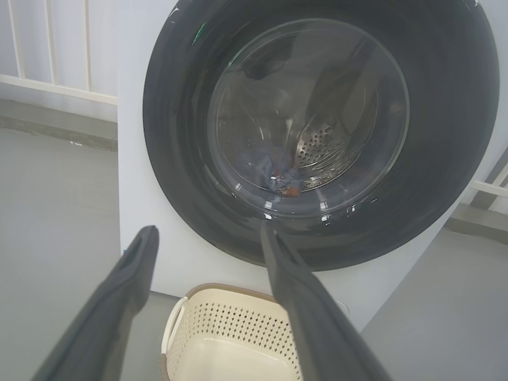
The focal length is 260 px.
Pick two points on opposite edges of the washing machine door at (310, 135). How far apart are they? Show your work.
Actual span ≈ 47.4 cm
Edges: (145, 135), (490, 135)
Apparent span = 490 - 145 = 345 px
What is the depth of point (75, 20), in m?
1.05
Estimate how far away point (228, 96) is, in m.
0.41
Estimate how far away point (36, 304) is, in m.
0.57
